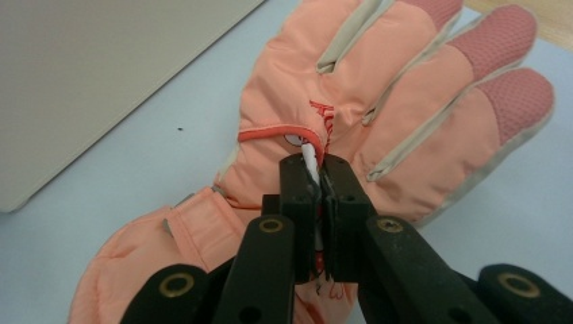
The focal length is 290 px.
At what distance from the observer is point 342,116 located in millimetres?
116

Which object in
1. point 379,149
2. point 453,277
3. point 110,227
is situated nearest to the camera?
point 453,277

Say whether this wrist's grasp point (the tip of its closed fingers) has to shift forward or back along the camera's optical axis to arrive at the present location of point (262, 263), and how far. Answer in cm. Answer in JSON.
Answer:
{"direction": "back", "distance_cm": 5.3}

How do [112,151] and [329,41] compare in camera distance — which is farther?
[112,151]

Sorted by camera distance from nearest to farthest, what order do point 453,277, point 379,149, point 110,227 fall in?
point 453,277 → point 379,149 → point 110,227

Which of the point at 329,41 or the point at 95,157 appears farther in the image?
the point at 95,157

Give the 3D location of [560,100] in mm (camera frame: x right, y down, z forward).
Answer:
(139, -32, 148)

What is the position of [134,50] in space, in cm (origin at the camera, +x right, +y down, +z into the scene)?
(-8.1, -6.1, 15.7)

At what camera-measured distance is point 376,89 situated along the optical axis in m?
0.11

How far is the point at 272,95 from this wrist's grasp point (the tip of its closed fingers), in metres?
0.04

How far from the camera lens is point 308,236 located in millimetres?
80

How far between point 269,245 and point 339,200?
0.077ft

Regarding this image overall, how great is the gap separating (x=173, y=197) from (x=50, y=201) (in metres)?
0.08

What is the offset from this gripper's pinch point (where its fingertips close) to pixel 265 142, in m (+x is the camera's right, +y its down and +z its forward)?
(-0.017, -0.016, 0.005)

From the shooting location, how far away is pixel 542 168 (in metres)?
0.14

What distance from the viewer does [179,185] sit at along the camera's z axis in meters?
0.16

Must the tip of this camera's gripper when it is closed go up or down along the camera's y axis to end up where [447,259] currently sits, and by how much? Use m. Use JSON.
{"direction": "down", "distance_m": 0.034}

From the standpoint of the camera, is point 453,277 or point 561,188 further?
point 561,188

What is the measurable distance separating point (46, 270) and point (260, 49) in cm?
17.6

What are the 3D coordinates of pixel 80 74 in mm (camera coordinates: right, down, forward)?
(-102, -44, 145)

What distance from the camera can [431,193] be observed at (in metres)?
0.10

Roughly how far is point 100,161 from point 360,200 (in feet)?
0.54

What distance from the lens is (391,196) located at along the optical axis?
0.10 metres

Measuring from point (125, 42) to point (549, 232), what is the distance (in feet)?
0.72

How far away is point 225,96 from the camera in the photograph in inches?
7.14

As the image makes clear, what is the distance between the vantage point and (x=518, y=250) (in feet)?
0.41

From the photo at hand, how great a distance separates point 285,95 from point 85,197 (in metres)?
0.14
